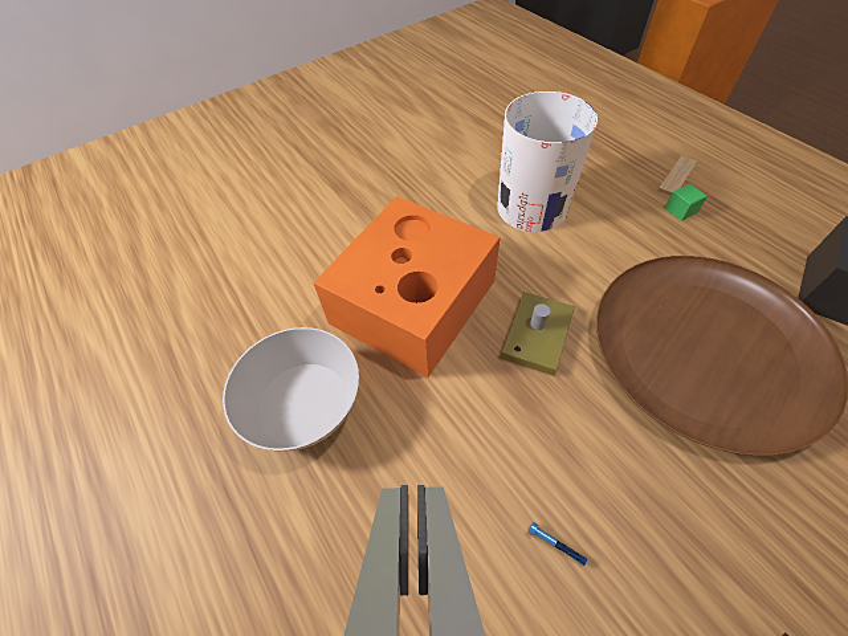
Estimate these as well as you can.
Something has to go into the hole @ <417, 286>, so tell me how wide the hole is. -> 3.5 cm
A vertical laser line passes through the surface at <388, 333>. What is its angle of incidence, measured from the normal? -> 90°
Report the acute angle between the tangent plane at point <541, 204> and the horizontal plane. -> 88°
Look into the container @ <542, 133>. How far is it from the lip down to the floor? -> 11.1 cm
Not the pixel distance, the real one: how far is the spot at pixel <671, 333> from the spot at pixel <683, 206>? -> 16.7 cm
